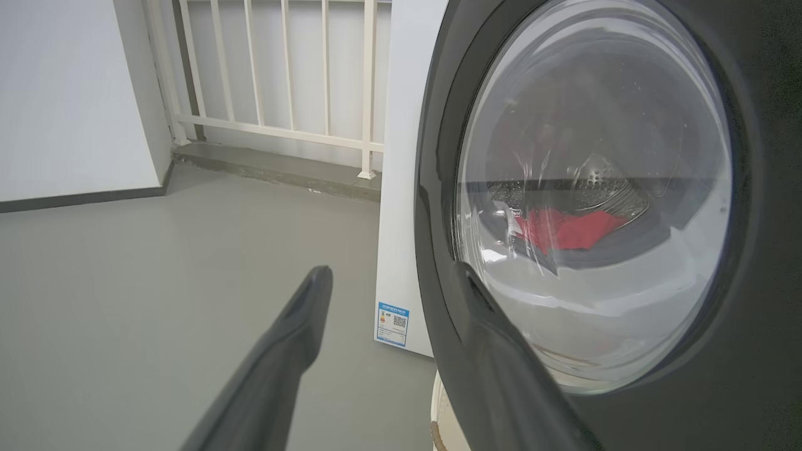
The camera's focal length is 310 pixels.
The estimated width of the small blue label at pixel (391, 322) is 0.06 metres.
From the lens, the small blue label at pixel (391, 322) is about 0.61 metres away.
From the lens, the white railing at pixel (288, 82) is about 1.13 metres away.
